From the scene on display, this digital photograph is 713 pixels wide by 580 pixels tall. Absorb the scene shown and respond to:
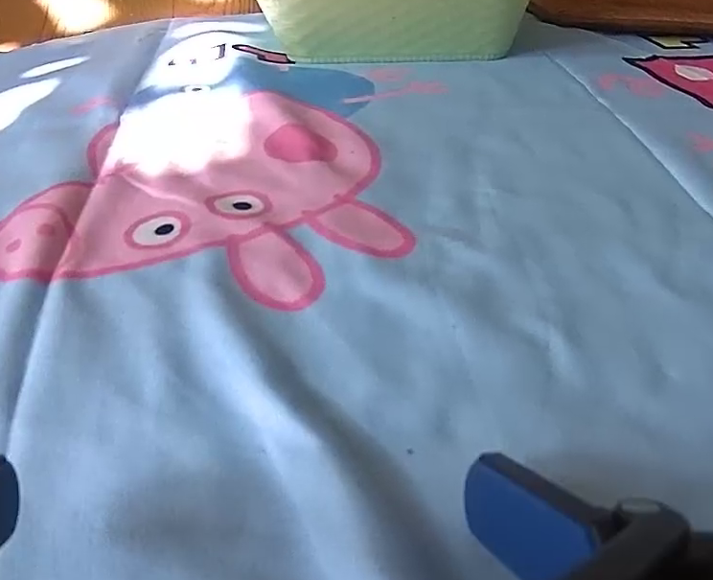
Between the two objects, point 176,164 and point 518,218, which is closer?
point 518,218

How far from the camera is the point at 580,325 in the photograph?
0.20 meters

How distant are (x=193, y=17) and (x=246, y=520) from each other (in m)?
0.43

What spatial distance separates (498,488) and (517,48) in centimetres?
33.4

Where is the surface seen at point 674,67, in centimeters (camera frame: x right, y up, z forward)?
(19.0, 12.8, 37.7)

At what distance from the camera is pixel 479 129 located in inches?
11.99

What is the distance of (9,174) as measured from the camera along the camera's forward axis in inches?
11.43

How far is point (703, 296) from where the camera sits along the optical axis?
8.23 inches

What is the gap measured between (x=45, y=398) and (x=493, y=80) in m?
0.27

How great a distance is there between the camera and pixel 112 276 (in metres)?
0.22

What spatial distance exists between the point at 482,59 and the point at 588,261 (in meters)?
0.20

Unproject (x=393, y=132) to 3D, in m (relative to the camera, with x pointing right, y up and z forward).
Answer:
(0.017, 0.067, 0.302)

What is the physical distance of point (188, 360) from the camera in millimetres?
192

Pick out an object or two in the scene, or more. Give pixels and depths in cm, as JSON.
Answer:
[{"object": "blue cartoon-pig cloth", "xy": [235, 366], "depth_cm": 19.1}, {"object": "pale-green ribbed bowl", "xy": [388, 16], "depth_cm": 36.4}]

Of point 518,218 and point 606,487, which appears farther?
point 518,218

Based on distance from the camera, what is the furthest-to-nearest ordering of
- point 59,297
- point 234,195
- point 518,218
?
point 234,195, point 518,218, point 59,297

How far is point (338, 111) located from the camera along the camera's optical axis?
324mm

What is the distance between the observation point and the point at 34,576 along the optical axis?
0.14 m
